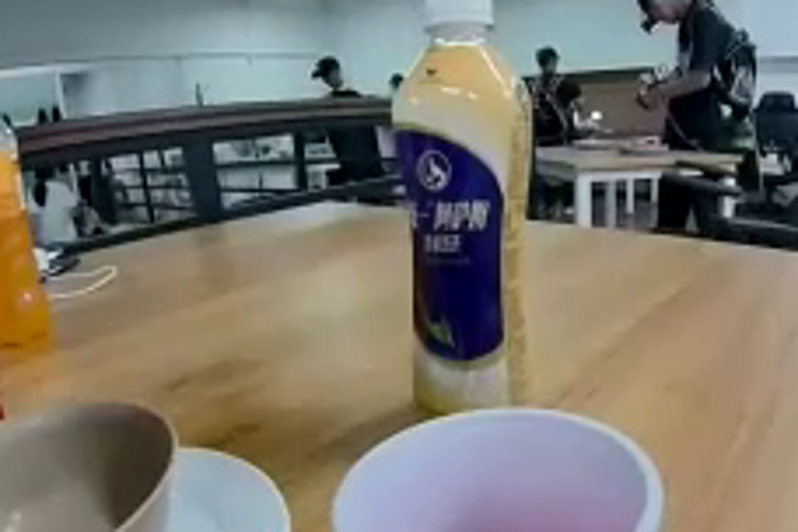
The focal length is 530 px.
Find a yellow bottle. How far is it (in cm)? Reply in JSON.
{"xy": [460, 246], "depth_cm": 23.5}
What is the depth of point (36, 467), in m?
0.193
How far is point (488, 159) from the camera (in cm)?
22.1
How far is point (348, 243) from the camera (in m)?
0.757
